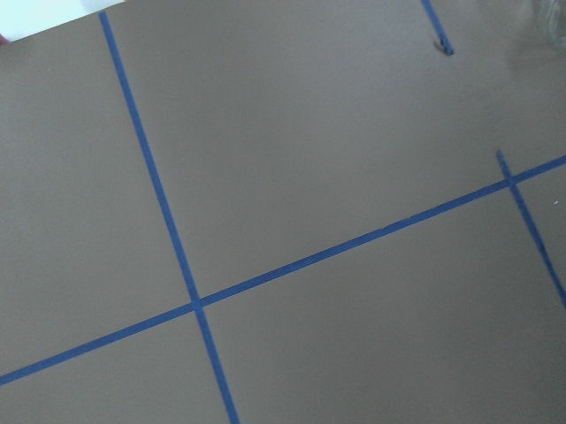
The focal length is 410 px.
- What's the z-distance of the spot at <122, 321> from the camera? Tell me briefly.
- The spot at <122, 321> sits about 18.5in away.
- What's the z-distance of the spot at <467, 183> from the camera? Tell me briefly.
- The spot at <467, 183> sits about 19.6in away.
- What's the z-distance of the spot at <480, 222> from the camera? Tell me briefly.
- The spot at <480, 222> sits about 19.3in away.
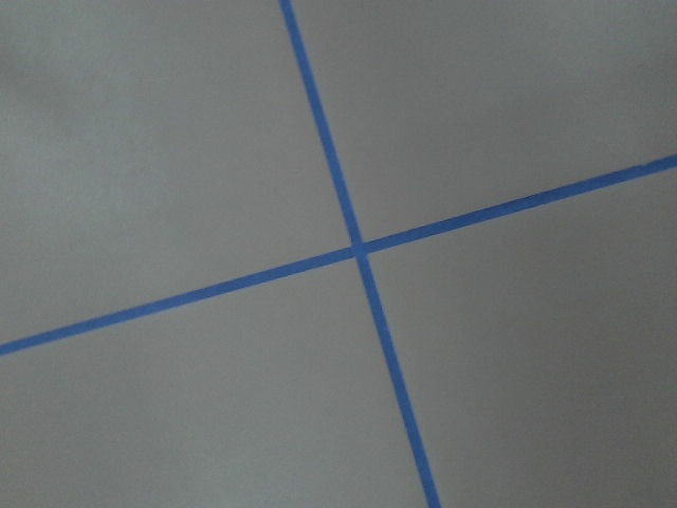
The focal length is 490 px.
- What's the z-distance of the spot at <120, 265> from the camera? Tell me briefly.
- The spot at <120, 265> sits about 17.1in away.
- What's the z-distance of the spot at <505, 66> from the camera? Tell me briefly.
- The spot at <505, 66> sits about 15.7in away.
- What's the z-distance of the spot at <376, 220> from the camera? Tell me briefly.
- The spot at <376, 220> sits about 16.0in away.
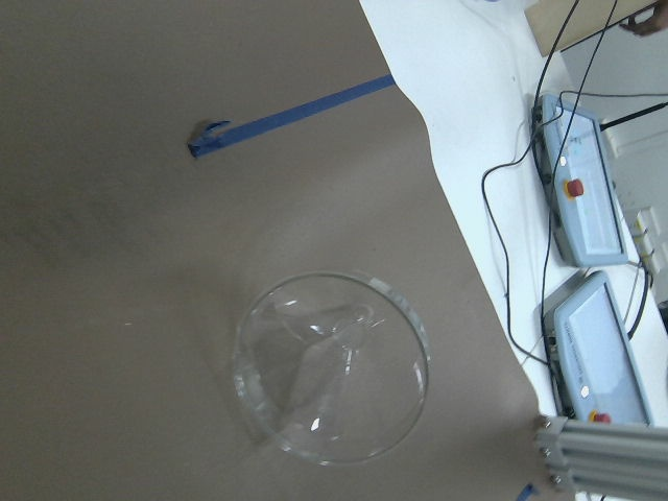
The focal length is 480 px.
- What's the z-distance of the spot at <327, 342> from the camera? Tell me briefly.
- The spot at <327, 342> sits about 13.3in away.
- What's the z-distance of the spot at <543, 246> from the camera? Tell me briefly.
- The spot at <543, 246> sits about 29.9in away.
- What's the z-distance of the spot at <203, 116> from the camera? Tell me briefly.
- The spot at <203, 116> sits about 12.2in away.
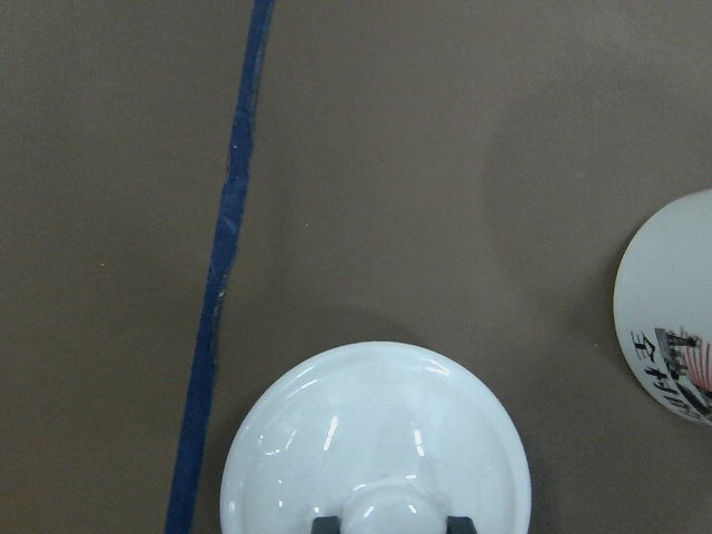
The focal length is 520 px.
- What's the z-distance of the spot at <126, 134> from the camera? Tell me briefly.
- The spot at <126, 134> sits about 8.0in away.
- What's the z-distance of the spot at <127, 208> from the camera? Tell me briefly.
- The spot at <127, 208> sits about 8.0in away.
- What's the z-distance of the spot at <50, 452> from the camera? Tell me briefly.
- The spot at <50, 452> sits about 7.7in away.
